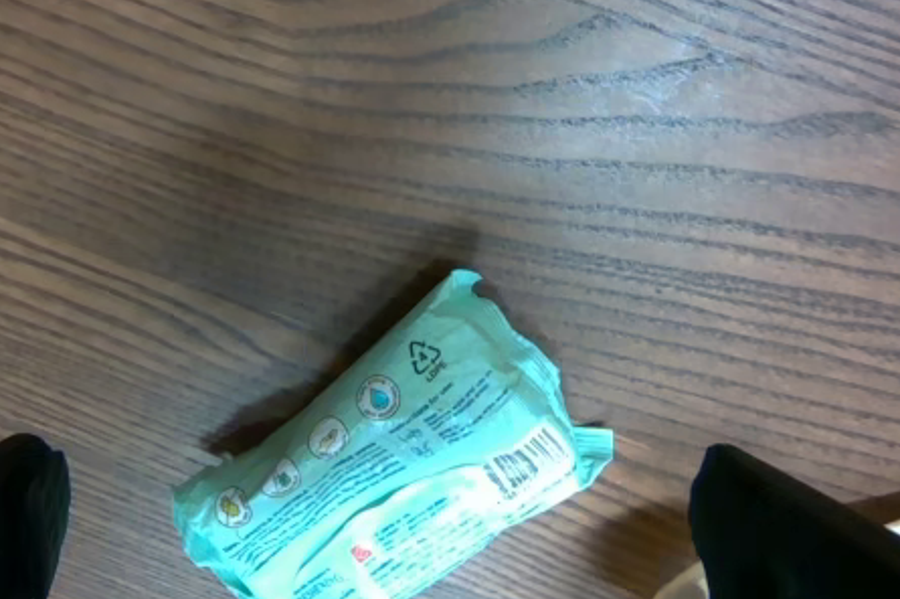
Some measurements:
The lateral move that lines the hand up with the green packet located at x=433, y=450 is 0.02 meters to the right.
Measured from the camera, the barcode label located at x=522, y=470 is 0.20 meters away.
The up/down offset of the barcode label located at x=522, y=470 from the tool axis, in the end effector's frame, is 0.08 meters down.
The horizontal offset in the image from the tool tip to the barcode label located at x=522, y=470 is 0.05 meters to the right.
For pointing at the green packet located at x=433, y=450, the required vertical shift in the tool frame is down.
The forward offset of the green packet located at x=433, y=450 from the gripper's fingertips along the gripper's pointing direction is 0.08 meters.
